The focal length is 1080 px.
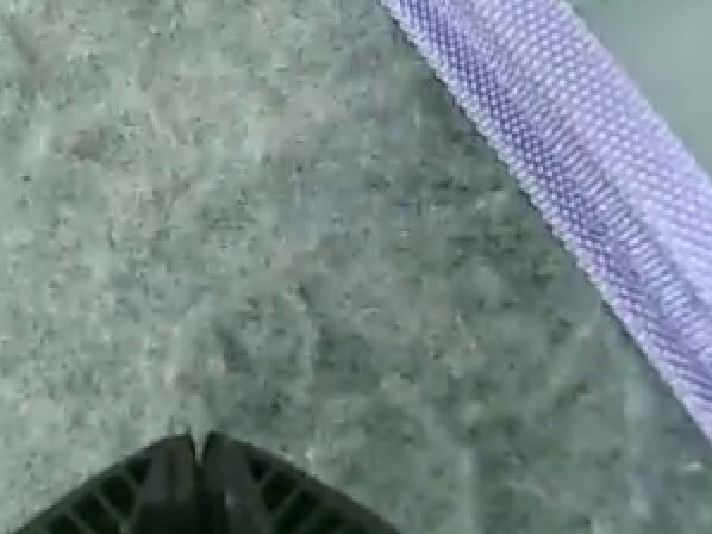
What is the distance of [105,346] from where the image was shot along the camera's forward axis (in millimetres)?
160

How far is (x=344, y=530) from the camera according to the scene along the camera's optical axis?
0.367 feet

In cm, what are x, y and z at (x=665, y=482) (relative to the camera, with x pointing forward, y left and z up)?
(15.8, -4.4, -3.1)

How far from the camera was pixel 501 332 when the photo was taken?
16.2 centimetres

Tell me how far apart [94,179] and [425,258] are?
0.173 feet

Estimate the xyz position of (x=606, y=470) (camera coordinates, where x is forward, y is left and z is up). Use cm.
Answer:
(15.8, -3.5, -2.9)

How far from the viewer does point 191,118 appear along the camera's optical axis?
169mm

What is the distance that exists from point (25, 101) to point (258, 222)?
0.142 feet

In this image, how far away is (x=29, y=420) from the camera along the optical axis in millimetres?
158

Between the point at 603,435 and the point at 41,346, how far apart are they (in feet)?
0.274

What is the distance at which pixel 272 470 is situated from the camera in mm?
122

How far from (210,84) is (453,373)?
5.9 centimetres

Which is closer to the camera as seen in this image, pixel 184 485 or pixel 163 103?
pixel 184 485

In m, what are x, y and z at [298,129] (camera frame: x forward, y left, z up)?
(0.168, 0.009, 0.021)

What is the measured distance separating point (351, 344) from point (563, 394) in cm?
3.1

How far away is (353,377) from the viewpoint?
0.523 ft

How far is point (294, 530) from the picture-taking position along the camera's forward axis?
0.114m

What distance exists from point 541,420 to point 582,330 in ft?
0.049

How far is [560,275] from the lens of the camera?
165 mm

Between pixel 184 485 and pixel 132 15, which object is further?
pixel 132 15

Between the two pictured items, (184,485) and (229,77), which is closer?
(184,485)
